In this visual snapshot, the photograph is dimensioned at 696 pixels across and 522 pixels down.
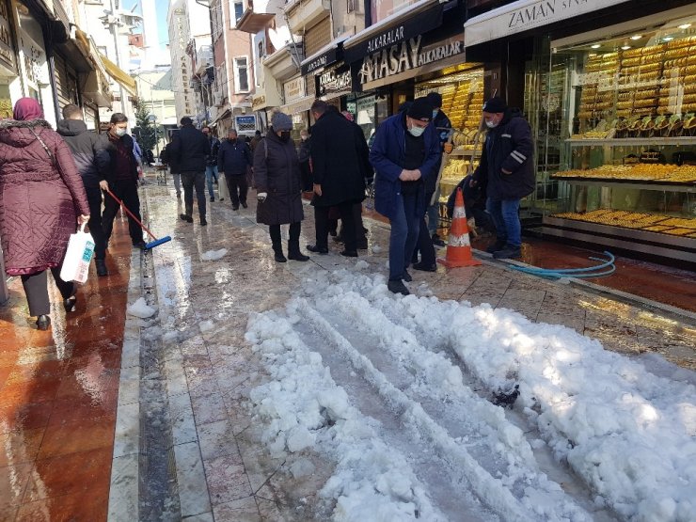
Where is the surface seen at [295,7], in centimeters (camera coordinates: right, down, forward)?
(-192, -932, 2008)

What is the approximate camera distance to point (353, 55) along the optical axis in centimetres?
1108

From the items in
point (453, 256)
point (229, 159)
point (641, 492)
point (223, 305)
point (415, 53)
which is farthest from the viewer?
point (229, 159)

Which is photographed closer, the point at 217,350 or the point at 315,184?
the point at 217,350

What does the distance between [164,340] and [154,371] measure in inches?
24.3

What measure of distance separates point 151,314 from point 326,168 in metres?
2.79

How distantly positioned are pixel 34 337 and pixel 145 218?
329 inches

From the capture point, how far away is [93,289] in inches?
241

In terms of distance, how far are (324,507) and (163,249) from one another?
267 inches

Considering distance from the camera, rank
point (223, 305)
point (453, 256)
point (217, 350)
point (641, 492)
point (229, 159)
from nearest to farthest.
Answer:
1. point (641, 492)
2. point (217, 350)
3. point (223, 305)
4. point (453, 256)
5. point (229, 159)

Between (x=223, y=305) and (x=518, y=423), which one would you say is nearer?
(x=518, y=423)

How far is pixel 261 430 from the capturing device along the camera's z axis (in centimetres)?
302

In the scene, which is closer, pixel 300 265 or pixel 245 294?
pixel 245 294

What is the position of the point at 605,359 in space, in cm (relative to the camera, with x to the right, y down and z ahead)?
(164, 63, 348)

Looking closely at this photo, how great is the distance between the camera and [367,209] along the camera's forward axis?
1173cm

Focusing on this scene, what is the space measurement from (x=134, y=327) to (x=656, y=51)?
675cm

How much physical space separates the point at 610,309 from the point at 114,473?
395 cm

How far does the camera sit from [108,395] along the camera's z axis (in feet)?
11.5

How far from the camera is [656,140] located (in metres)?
6.64

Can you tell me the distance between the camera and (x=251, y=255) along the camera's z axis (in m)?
7.69

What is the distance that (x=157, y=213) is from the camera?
13523 millimetres

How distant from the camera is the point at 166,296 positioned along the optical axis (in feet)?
19.1

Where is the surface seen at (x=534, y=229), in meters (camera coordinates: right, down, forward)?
(2.70, -0.45, 7.91)
